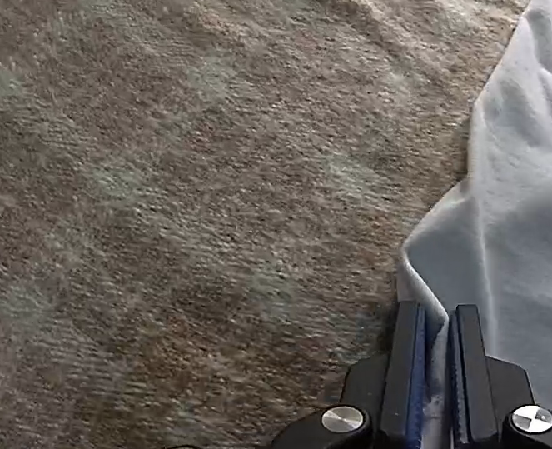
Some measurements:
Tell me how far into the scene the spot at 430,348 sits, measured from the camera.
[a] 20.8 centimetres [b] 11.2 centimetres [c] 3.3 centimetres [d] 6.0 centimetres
b
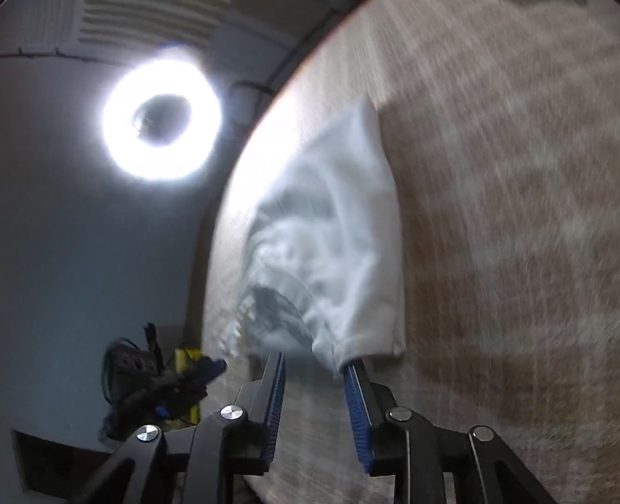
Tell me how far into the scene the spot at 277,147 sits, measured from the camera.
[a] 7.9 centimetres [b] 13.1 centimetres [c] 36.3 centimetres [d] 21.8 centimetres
c
